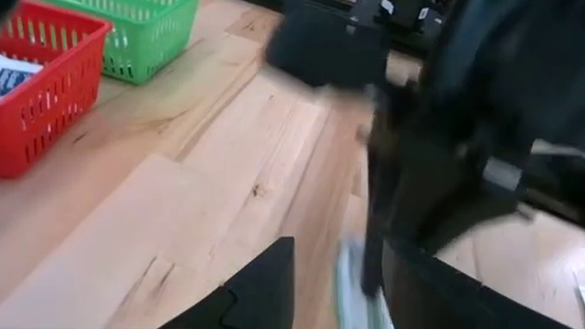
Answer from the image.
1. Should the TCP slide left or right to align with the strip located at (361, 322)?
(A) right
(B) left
A
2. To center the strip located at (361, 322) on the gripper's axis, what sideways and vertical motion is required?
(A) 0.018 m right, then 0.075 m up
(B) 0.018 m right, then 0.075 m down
B
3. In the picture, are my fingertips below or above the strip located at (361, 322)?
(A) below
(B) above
B
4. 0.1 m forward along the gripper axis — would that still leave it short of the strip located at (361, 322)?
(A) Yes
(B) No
B
